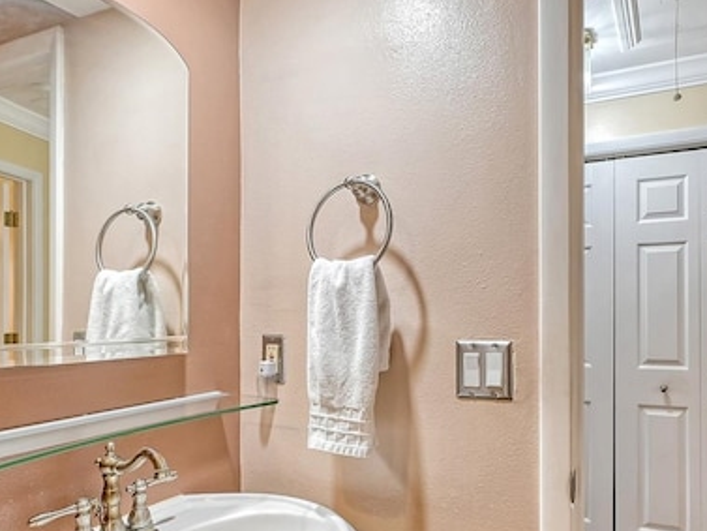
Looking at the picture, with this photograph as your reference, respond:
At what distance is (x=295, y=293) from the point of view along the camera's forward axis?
4.46ft

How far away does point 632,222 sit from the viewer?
237 centimetres

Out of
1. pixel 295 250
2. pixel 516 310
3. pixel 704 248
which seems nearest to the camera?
pixel 516 310

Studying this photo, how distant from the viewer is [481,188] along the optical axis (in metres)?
1.13

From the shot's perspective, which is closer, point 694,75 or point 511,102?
point 511,102

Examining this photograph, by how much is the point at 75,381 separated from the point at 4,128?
476 mm

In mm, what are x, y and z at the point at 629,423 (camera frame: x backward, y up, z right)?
(-2325, -732, 1283)

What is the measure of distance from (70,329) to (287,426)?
1.71ft

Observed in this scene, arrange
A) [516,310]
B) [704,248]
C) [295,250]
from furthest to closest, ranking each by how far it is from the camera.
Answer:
[704,248] → [295,250] → [516,310]

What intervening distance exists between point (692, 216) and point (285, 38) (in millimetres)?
1879

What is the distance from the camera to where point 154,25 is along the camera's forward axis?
4.28ft

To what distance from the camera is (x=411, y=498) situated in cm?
116

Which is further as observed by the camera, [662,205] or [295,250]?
[662,205]

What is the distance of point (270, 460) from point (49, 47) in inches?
39.3

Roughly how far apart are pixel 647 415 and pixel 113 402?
2191 mm

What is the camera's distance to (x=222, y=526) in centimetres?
115

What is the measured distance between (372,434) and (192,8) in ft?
3.56

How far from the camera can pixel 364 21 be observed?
1.31 meters

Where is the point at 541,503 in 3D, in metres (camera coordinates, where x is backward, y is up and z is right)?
(-1.01, -0.48, 0.38)

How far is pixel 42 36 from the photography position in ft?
3.72

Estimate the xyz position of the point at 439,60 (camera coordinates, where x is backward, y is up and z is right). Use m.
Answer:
(-1.20, 0.44, 0.20)

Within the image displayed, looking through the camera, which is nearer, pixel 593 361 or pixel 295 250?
pixel 295 250

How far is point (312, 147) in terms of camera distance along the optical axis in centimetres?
136
